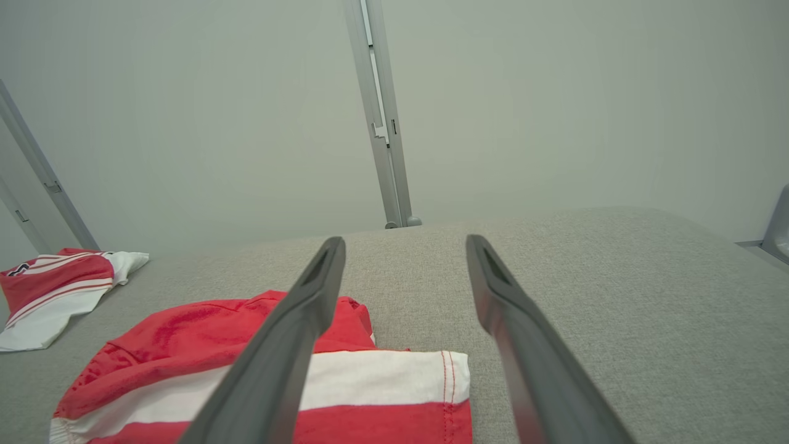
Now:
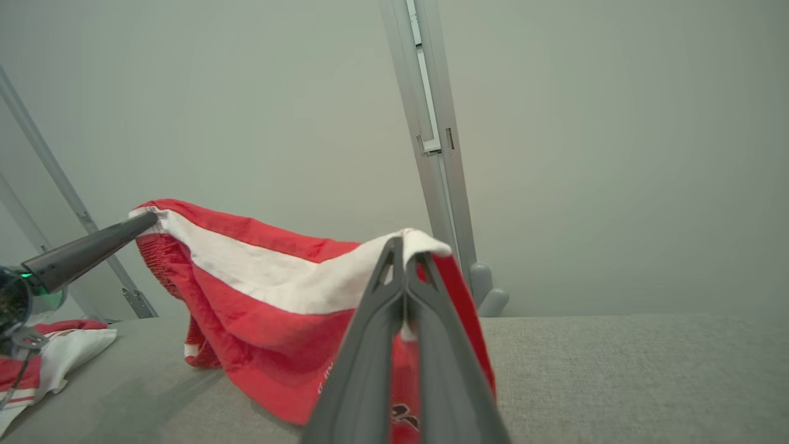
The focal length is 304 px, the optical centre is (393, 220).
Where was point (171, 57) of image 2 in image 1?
[175, 50]
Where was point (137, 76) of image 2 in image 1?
[137, 62]
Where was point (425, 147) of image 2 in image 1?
[376, 132]
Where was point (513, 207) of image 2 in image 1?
[432, 171]
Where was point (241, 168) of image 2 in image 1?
[231, 142]
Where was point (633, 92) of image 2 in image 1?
[494, 103]
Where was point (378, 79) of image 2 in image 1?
[345, 84]
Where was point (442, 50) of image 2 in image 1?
[388, 69]
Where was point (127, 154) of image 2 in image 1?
[115, 128]
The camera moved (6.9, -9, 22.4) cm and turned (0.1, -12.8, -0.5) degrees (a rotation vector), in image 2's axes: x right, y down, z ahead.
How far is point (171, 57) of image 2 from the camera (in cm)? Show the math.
Match in image 1: (175, 50)
Lens distortion: small
Without the rotation = (175, 50) rotated by (-0.1, 12.8, 0.5) degrees = (266, 69)
Disparity in x = 266 - 171 = 95 px
Pixels from centre = 266 - 393 = -127 px
Depth = (focal length * move right - pixels from centre * move ahead) / disparity = (304 * 6.9 - (-127) * 22.4) / 95 = (2097.6 - (-2844.8)) / 95 = 4942.4 / 95 = 52.0 cm
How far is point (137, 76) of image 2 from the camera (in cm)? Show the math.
Match in image 1: (137, 62)
Lens distortion: too large to triangulate
Estimated depth ~ 56.3 cm
